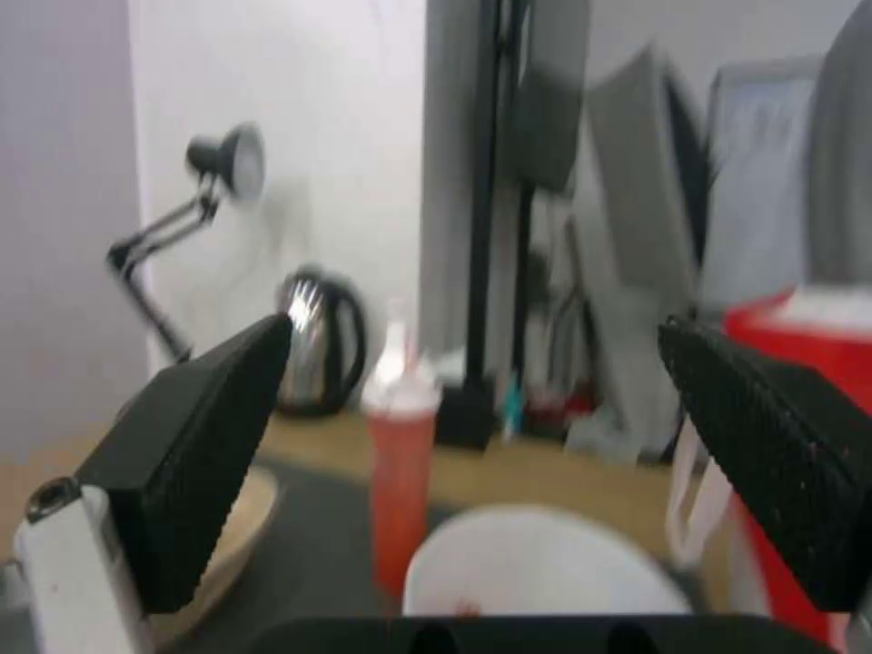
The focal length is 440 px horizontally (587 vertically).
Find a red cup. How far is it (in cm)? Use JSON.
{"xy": [404, 439], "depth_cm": 46.4}
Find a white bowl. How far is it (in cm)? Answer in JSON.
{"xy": [498, 559], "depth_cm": 46.6}
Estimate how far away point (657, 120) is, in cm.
145.0
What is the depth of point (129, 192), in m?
1.174
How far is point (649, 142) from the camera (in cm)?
151.3
